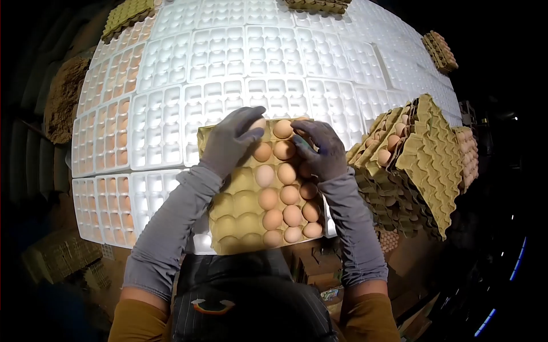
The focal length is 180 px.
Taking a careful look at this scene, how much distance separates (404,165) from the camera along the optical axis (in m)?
0.263

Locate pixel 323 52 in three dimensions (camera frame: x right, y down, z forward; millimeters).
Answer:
(205, -414, 502)

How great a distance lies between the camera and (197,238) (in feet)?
1.555

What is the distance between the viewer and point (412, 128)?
0.294 m

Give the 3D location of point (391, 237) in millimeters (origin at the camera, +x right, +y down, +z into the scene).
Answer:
(1224, 680, 1295)

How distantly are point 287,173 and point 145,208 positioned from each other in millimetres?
436

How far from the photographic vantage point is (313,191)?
37.7 cm

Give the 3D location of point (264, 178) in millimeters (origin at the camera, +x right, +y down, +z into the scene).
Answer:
(-4, 22, 370)

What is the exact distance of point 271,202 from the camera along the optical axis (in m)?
0.371

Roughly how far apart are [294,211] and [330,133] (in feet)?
0.621

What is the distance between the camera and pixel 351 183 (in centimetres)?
28.5

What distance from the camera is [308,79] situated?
1.595 ft

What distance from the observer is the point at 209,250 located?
0.436 metres

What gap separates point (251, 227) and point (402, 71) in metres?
0.935

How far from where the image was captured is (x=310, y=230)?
38.3 centimetres
